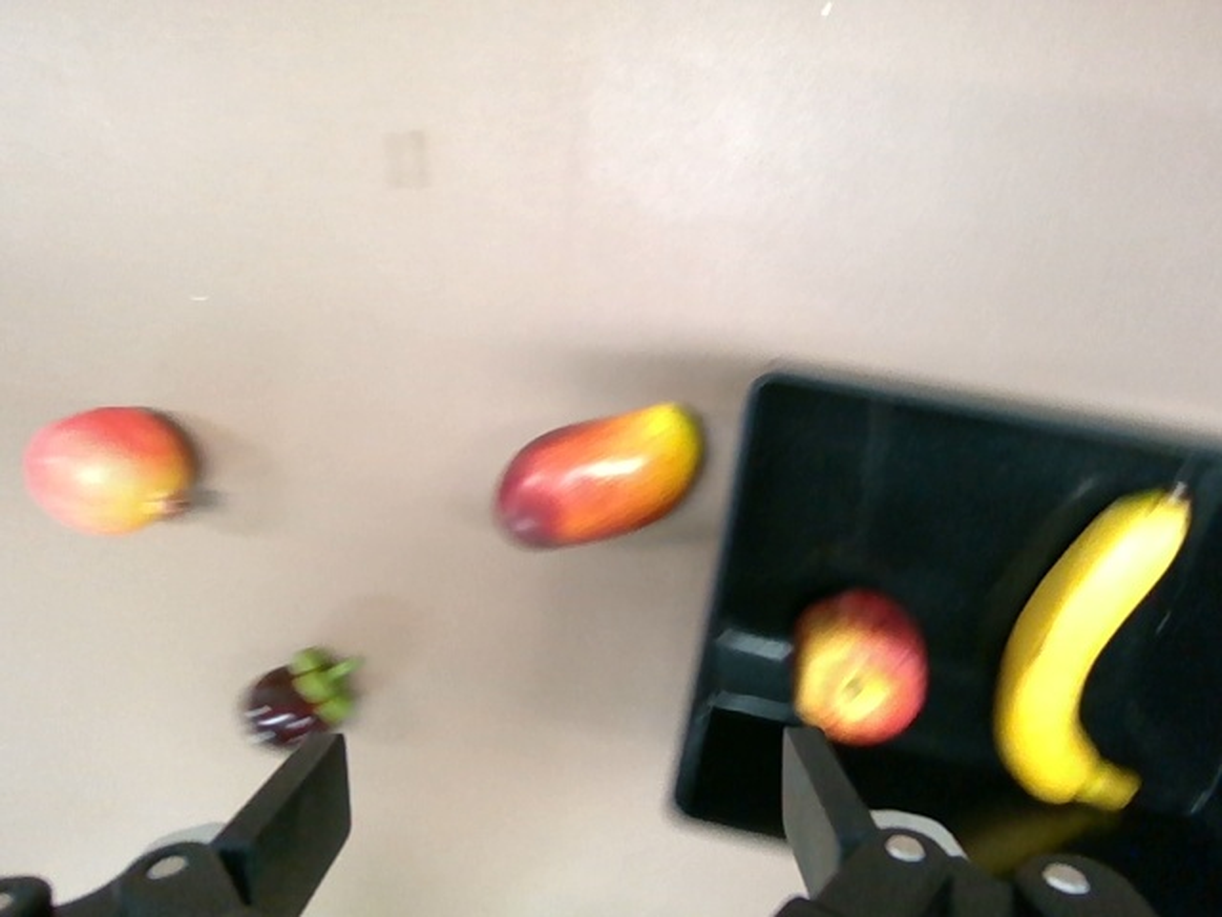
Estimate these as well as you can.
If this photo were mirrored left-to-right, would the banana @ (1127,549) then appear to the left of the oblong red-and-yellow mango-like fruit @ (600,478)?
Yes.
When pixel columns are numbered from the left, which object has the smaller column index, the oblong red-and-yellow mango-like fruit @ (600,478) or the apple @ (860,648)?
The oblong red-and-yellow mango-like fruit.
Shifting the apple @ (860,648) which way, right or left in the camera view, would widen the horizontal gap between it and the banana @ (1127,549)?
Left.
